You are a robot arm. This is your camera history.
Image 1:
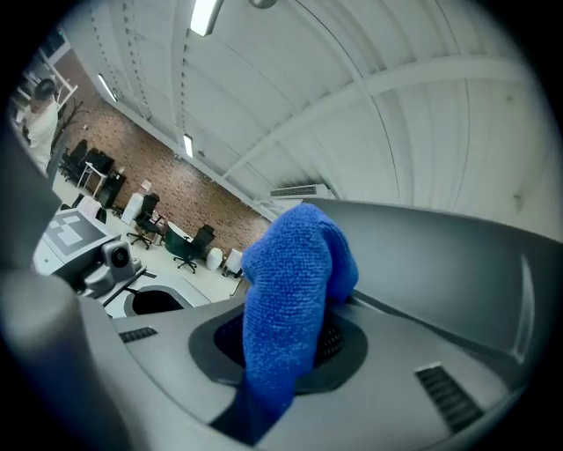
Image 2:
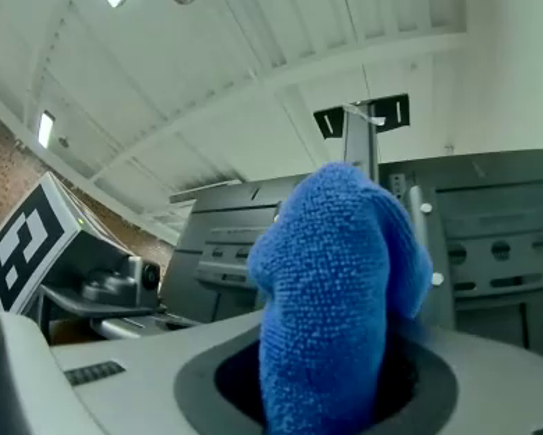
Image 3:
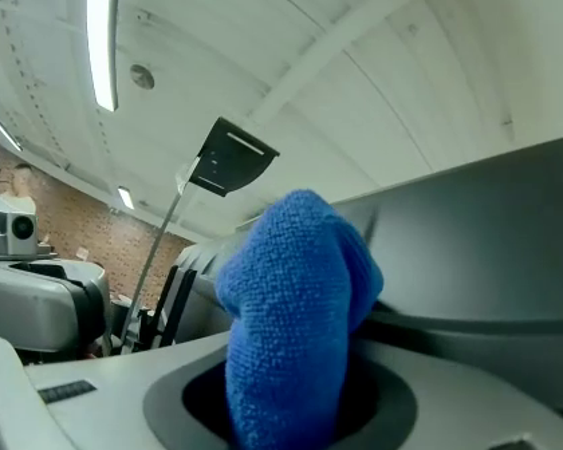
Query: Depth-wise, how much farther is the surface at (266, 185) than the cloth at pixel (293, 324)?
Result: 235 cm.
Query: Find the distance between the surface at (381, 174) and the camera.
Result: 170 cm.
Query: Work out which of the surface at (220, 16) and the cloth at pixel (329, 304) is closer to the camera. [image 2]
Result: The cloth at pixel (329, 304).
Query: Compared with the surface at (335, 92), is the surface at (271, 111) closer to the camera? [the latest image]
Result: No.
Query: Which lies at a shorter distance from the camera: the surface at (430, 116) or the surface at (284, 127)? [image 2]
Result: The surface at (430, 116).
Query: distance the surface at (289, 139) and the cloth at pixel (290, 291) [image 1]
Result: 182 cm.
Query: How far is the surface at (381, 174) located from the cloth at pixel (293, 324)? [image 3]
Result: 194 cm.
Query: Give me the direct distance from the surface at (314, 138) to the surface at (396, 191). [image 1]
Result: 115 cm.
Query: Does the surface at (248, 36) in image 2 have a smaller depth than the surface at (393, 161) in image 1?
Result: No.
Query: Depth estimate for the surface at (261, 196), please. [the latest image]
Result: 269 cm.
